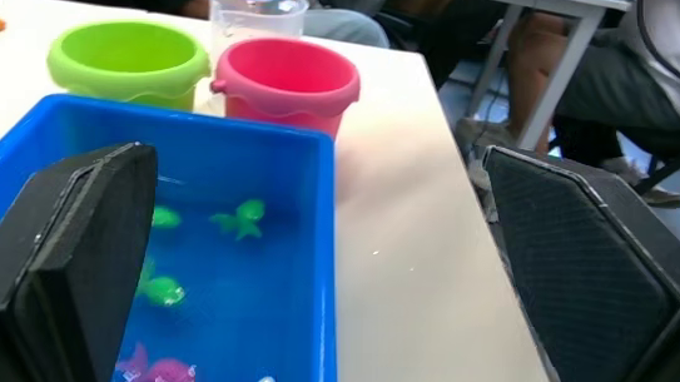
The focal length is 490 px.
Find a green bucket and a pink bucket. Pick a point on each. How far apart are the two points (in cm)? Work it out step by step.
Green bucket: pixel (138, 61), depth ≈ 42.8 cm
Pink bucket: pixel (279, 70), depth ≈ 43.2 cm
Gap in the image plane ≈ 12.3 cm
Depth gap = 43.2 - 42.8 = 0.4 cm
Distance = √(gap in the image plane² + depth gap²) = √(12.3² + 0.4²) = 12.3 cm
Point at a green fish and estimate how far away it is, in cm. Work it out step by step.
Location: (243, 221)
Edge pixels: (218, 223), (262, 217)
Apparent size = √((262 - 218)² + (223 - 217)²) = 44 px
Actual size ≈ 3.1 cm
Distance from the camera = focal length × actual size / apparent size = 490 × 3.1 / 44 = 34.5 cm
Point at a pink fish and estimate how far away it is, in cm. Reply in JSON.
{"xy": [172, 380], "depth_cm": 22.7}
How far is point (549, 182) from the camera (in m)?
0.079
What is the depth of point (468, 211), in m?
0.435
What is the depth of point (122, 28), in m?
0.419
